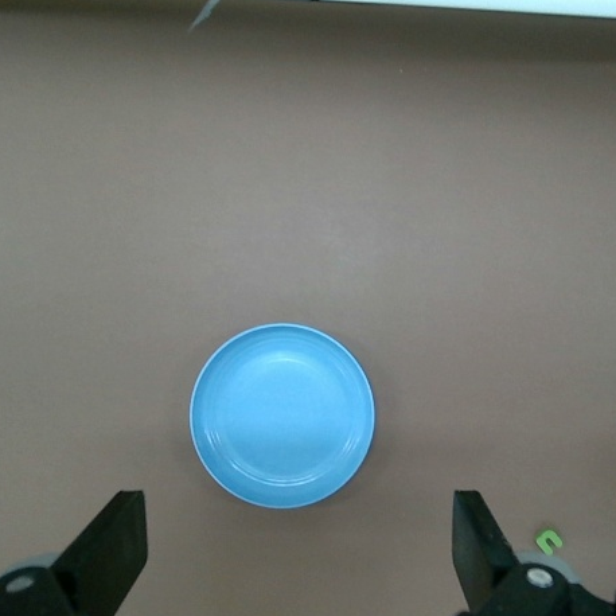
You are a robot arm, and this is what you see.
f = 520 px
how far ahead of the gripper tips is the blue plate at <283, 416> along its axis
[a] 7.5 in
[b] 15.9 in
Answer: [b]
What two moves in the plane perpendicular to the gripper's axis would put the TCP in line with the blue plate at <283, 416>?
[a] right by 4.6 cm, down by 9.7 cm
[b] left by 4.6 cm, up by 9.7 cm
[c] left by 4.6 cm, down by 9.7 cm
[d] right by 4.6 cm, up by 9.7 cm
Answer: [c]
